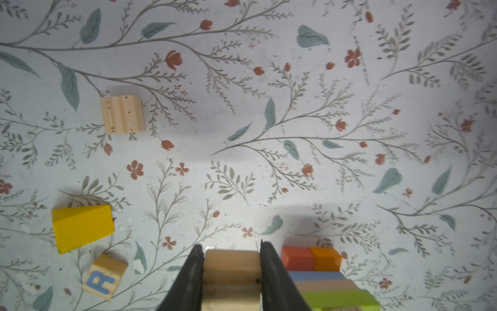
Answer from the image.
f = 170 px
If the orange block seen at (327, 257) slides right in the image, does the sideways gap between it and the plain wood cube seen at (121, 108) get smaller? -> no
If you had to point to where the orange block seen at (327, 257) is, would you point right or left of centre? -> right
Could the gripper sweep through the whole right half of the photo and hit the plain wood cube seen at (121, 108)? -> no
